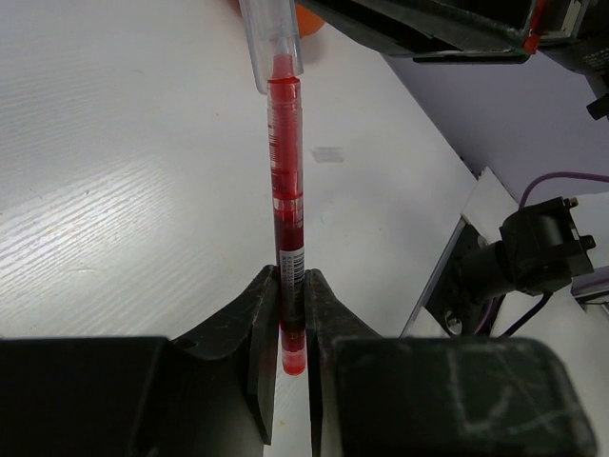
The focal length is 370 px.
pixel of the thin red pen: (285,171)
